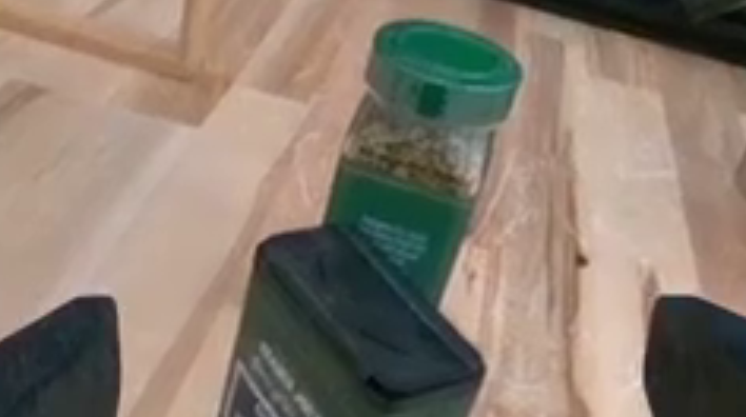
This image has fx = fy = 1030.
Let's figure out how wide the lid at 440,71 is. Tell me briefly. Approximately 4.4 centimeters.
